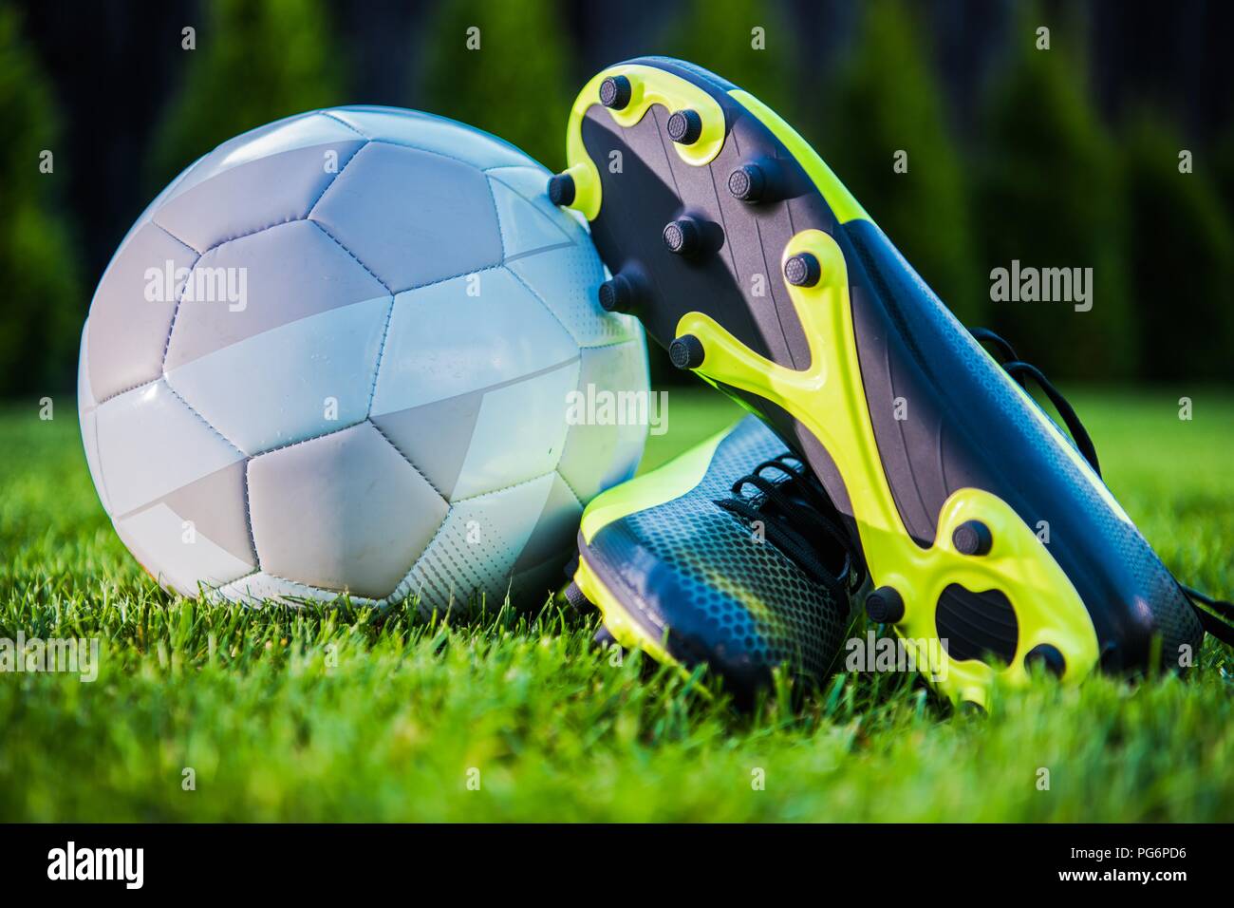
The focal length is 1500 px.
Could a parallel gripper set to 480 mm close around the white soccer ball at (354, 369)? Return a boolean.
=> True
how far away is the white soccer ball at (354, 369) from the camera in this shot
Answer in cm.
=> 56.2
